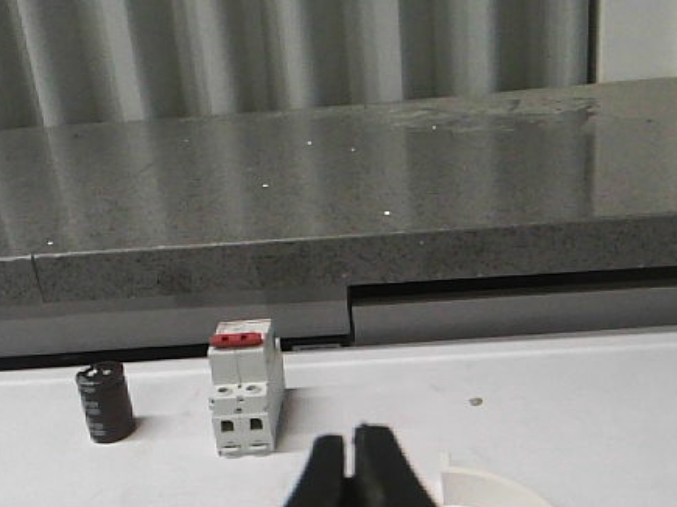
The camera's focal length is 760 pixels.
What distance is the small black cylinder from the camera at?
49.3 cm
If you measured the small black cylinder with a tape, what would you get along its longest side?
5.2 cm
